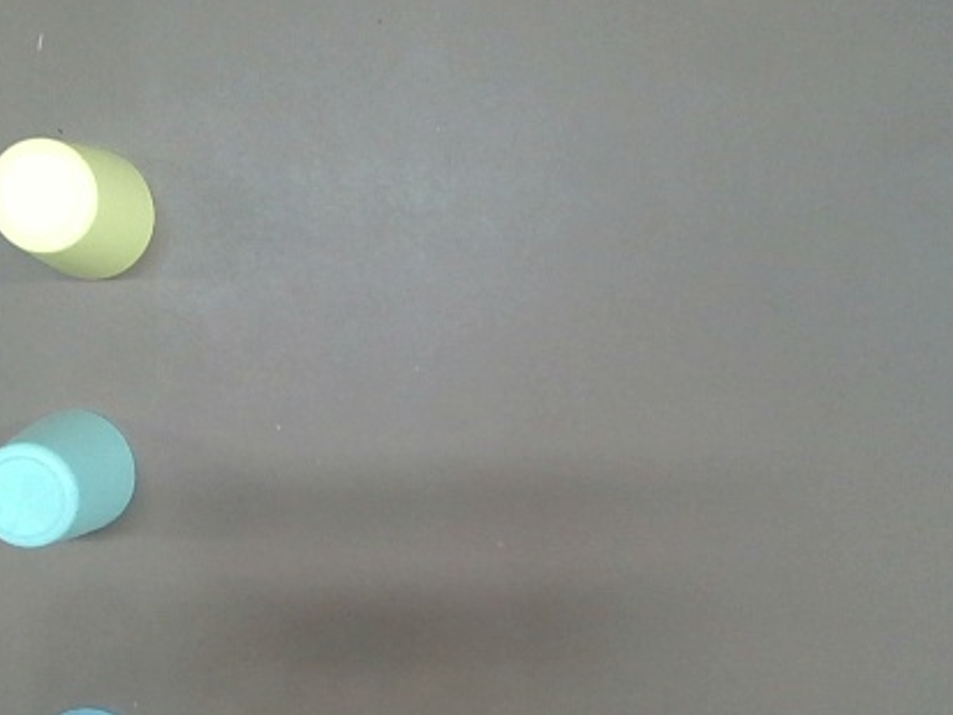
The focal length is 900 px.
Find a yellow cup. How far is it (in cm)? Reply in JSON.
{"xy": [70, 202], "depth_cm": 44.5}
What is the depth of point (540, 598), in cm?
56.1
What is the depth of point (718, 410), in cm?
54.2
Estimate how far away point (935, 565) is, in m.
0.554
